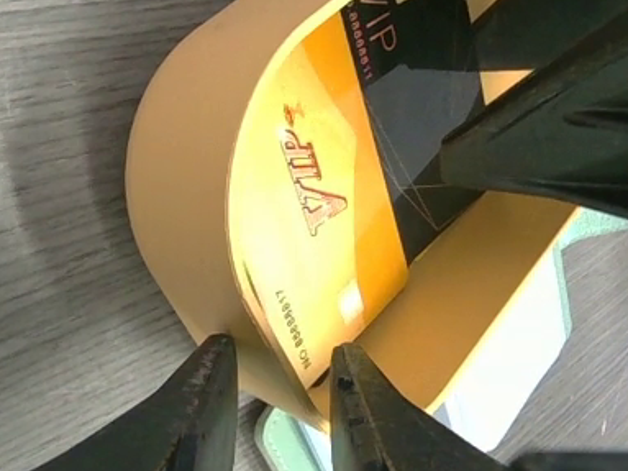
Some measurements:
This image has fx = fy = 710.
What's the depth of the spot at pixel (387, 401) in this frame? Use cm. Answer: 10.4cm
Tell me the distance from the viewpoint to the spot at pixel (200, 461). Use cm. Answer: 8.5cm
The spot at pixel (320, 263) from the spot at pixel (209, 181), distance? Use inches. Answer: 2.5in
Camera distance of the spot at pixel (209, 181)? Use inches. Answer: 4.9in
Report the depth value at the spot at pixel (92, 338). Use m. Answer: 0.154m
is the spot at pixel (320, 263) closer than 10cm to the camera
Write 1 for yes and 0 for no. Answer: 0
